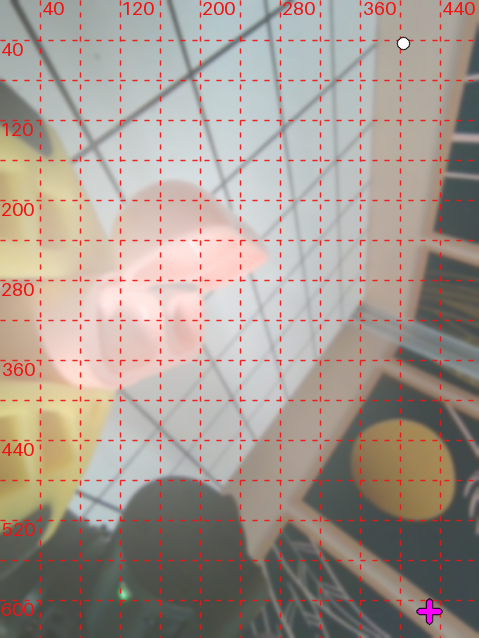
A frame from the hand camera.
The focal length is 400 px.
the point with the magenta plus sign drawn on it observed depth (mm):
588
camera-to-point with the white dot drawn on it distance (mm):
466
